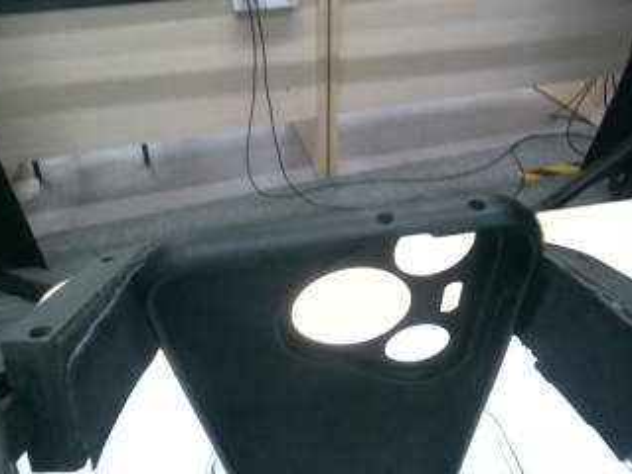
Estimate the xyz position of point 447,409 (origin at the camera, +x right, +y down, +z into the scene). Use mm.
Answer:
(31, 41, 104)

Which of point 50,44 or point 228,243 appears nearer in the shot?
point 228,243

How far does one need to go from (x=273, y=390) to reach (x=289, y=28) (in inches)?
50.25

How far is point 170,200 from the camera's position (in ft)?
5.157

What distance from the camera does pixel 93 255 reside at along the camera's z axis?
1.377 m

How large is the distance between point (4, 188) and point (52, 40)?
40.5cm

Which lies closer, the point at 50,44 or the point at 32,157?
the point at 50,44

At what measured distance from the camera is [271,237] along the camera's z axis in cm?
7.9

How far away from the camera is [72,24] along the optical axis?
105.6 centimetres

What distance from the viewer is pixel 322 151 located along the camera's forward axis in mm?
1527

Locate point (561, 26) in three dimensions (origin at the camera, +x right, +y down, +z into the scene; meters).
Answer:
(0.805, -0.691, 1.439)

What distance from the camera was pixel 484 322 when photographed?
0.091 m

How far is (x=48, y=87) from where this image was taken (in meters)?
1.132

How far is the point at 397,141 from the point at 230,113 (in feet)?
2.580

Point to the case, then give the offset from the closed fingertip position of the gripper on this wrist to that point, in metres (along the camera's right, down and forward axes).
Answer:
[271, 394], offset (-0.014, 0.029, -0.015)

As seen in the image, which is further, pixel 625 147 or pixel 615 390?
pixel 625 147

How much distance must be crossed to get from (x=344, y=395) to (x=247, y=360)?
2.5 centimetres

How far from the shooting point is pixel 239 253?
7.8 cm
